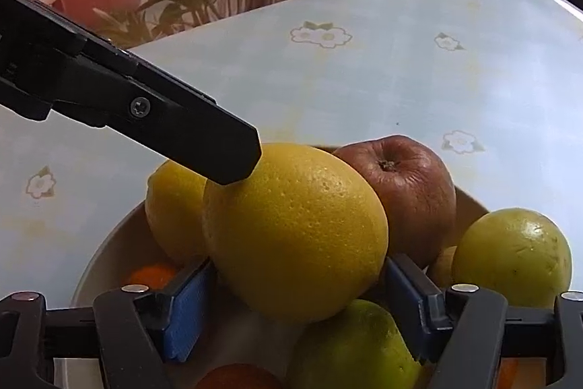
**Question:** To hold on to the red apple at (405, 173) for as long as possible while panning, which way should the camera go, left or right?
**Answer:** right

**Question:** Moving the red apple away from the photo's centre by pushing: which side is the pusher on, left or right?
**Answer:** left

